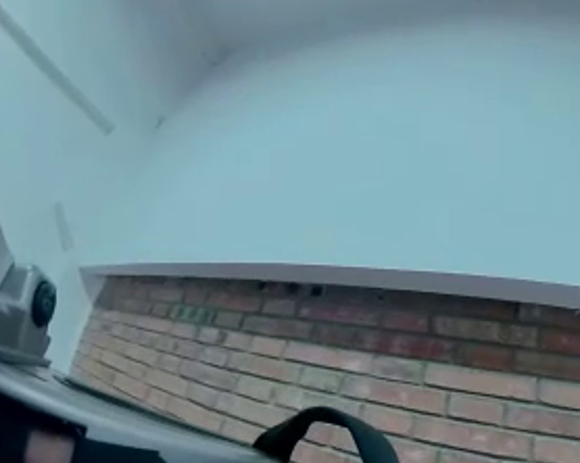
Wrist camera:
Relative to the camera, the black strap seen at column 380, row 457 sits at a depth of 8 centimeters.
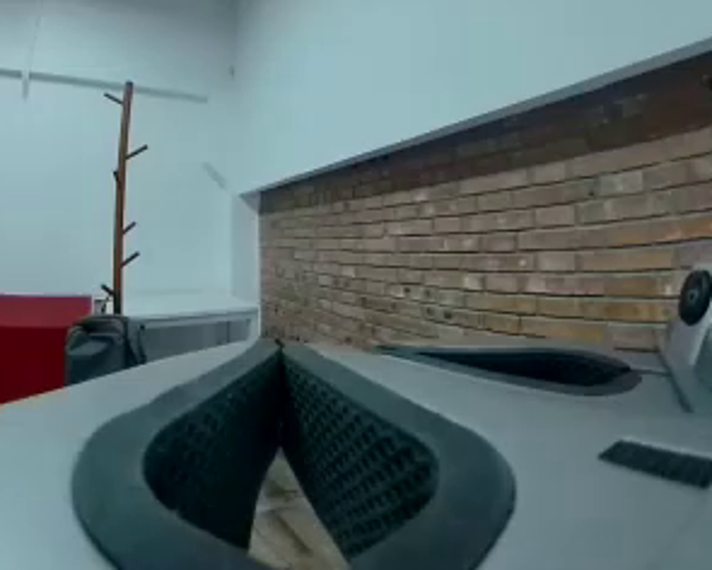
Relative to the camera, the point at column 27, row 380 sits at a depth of 115 centimeters.
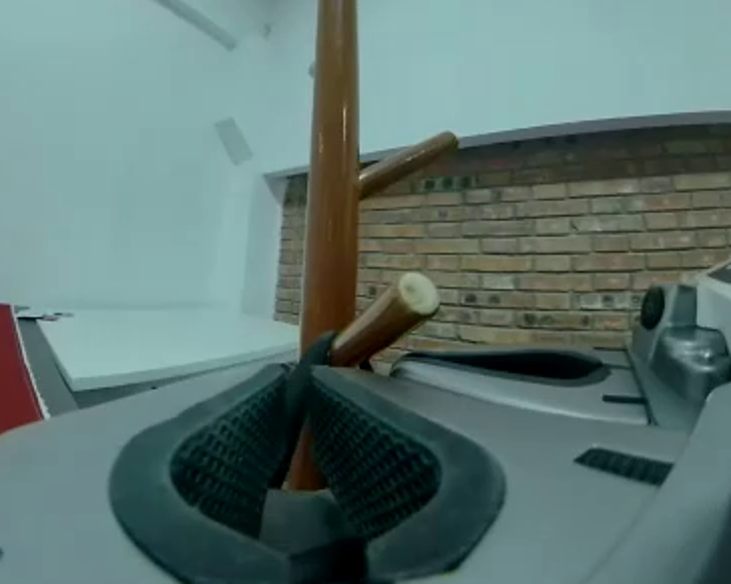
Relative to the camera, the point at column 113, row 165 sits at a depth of 78 centimeters.
